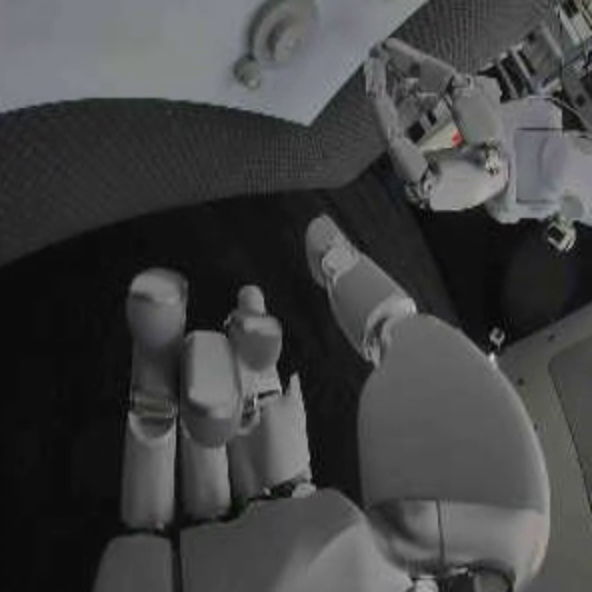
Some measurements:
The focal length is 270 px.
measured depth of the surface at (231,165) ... 0.330 m.
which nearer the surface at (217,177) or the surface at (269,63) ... The surface at (269,63).
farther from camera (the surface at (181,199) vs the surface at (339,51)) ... The surface at (181,199).
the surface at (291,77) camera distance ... 0.249 m.
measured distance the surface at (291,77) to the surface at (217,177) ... 0.138 m.
